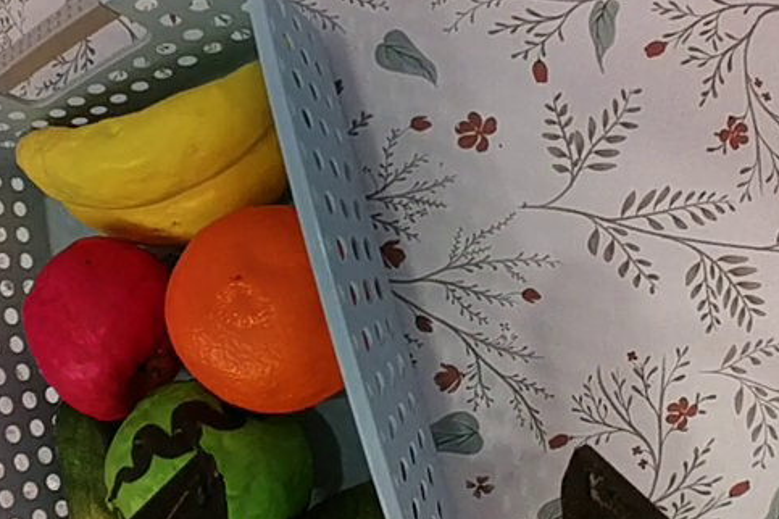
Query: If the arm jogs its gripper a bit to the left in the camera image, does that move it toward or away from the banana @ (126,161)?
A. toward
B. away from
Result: A
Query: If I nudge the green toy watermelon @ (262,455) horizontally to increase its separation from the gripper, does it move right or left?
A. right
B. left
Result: B
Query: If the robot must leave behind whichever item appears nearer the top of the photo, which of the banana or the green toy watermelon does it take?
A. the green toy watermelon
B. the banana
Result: A
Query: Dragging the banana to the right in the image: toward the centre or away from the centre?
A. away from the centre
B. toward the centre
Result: B
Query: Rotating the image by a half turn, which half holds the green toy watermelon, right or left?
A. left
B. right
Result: B
